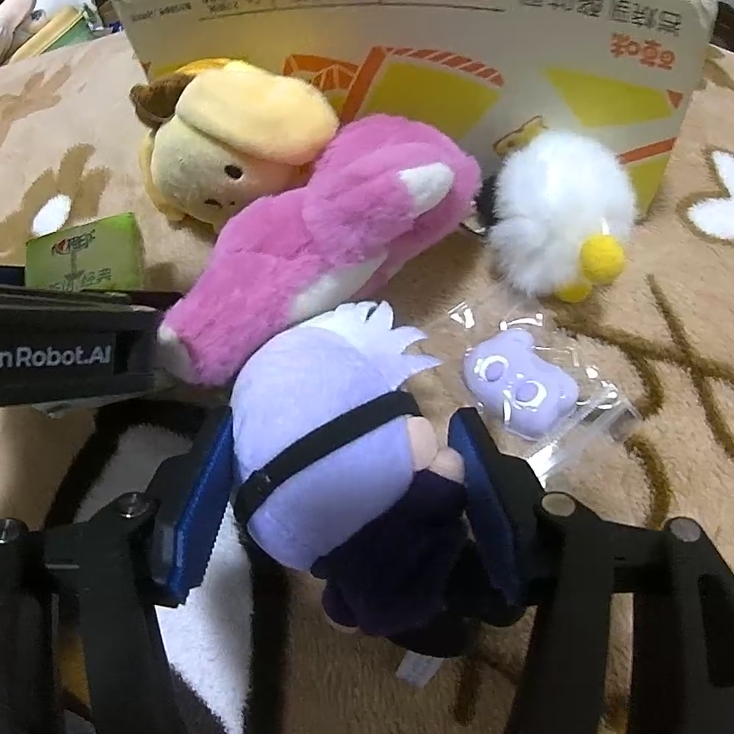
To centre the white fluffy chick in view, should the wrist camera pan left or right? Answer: Right
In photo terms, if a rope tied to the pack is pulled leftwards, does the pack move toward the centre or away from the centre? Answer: Away from the centre
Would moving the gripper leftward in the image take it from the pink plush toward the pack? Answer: Yes
